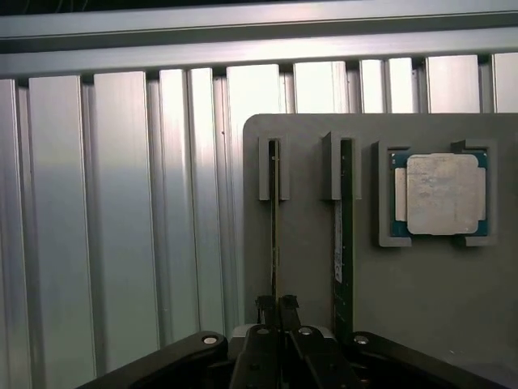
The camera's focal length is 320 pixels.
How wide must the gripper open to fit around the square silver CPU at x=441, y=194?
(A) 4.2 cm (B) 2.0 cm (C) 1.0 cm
A
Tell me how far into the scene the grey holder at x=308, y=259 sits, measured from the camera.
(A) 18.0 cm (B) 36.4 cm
A
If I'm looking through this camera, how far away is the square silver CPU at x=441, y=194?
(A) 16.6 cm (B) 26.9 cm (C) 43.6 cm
A
